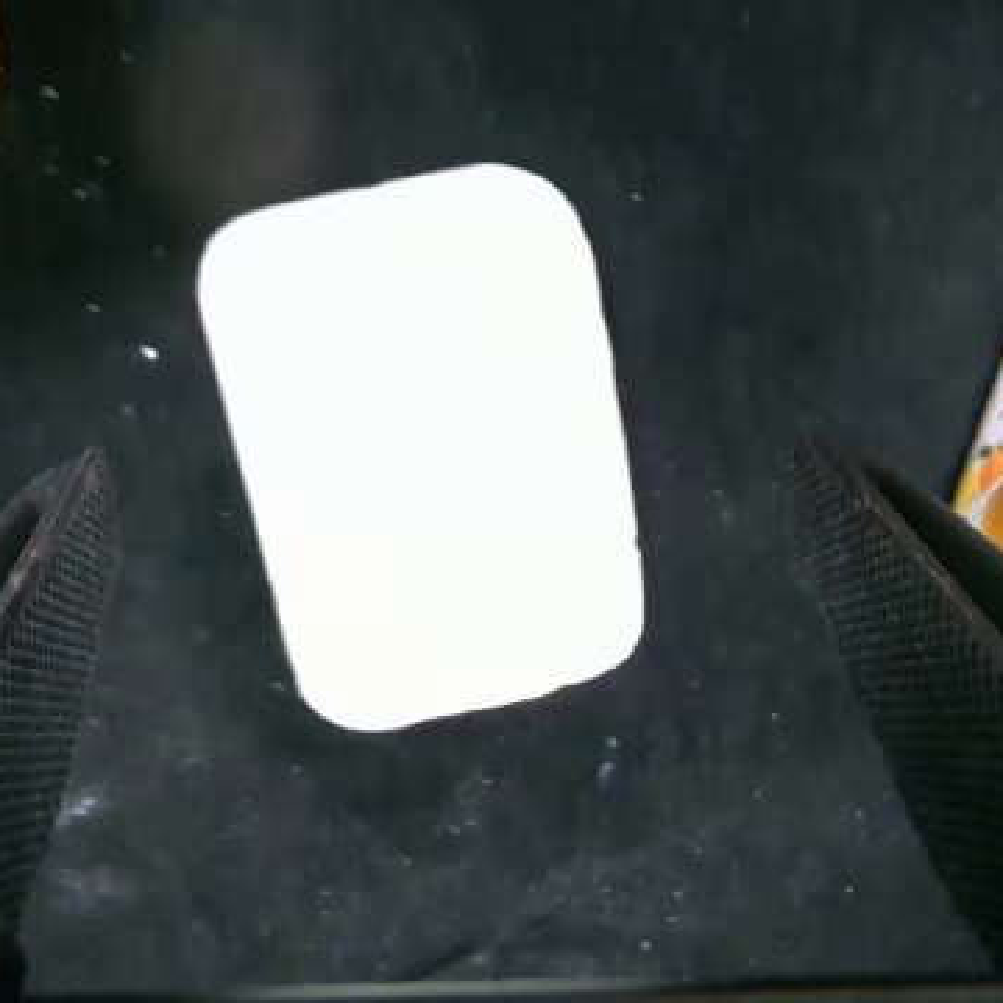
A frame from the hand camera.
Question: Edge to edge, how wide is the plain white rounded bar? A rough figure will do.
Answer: About 6 cm

